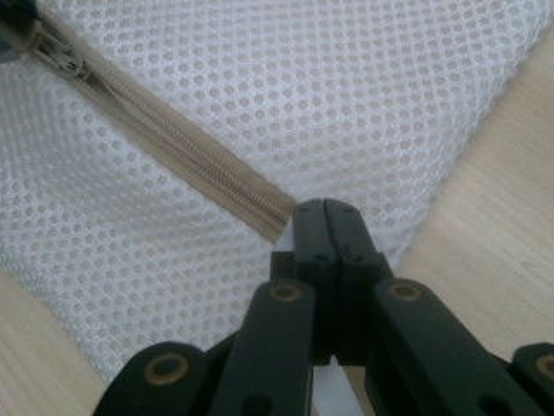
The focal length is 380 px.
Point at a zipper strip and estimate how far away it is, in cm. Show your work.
Pixel: (163, 132)
Opposite edges: (140, 147), (170, 108)
Size in the image = √((170 − 140)² + (147 − 108)²) = 49 px
Physical size ≈ 1.4 cm
Depth = focal length × physical size / size in the image = 380 × 1.4 / 49 = 10.9 cm
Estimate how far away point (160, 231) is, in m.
0.102
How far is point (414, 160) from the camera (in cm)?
9.8
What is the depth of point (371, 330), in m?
0.069
